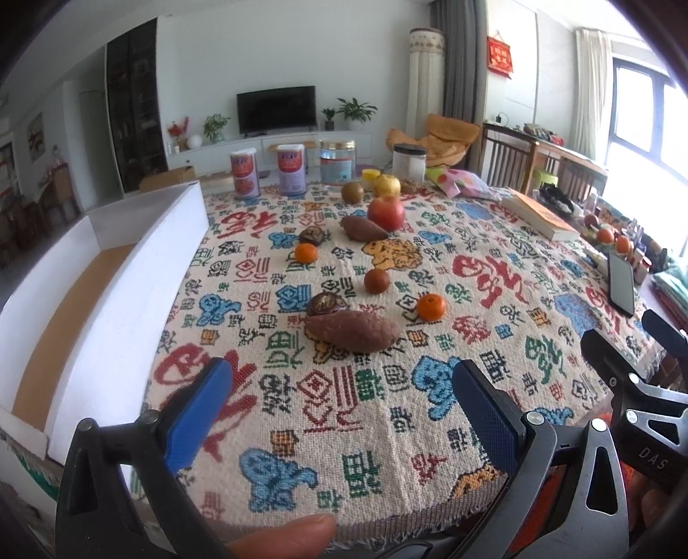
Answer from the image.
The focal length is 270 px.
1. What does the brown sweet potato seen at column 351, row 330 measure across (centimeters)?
4.1 cm
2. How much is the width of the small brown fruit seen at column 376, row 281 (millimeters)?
32 mm
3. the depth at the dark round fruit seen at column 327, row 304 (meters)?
0.280 m
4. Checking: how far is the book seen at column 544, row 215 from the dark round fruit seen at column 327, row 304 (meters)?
0.585 m
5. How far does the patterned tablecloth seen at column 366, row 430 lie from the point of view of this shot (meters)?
0.194 m
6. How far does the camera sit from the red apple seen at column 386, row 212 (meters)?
0.427 m
